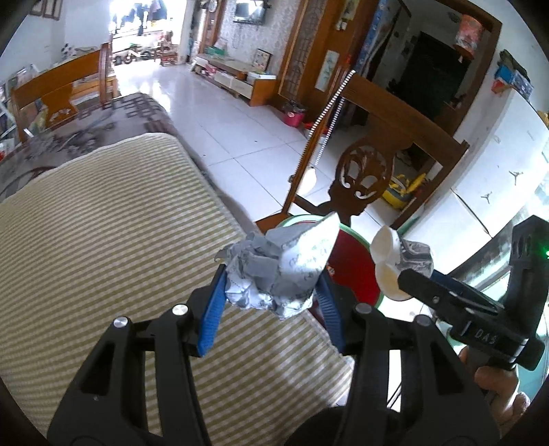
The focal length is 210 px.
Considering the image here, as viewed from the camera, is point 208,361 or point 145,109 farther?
point 145,109

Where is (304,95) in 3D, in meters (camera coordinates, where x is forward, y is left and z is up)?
(2.101, -0.355, 1.363)

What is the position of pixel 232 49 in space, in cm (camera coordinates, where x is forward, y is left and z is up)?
(256.7, 66.0, 267.8)

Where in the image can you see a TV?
[250,13]

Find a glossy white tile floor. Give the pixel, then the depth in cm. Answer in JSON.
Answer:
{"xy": [219, 113], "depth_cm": 204.9}

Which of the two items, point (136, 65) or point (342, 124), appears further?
point (136, 65)

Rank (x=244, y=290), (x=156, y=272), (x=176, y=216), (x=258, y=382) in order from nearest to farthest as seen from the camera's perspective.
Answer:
(x=244, y=290) < (x=258, y=382) < (x=156, y=272) < (x=176, y=216)

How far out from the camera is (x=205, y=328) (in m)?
0.068

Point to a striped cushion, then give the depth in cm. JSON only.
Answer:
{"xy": [102, 233], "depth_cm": 21.3}

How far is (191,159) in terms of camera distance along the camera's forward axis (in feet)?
1.151

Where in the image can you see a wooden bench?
[61, 89]

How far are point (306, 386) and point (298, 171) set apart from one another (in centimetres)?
60.1

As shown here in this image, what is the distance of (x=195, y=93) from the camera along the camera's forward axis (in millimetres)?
2340

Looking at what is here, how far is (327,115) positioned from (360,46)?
73.89 inches

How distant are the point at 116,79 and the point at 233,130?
1.303 meters

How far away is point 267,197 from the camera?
4.578ft

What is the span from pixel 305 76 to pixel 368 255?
87.52 inches

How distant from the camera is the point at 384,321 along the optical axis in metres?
0.064

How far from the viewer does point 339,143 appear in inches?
85.94

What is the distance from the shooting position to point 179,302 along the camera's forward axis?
195 millimetres

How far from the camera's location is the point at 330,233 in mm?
107
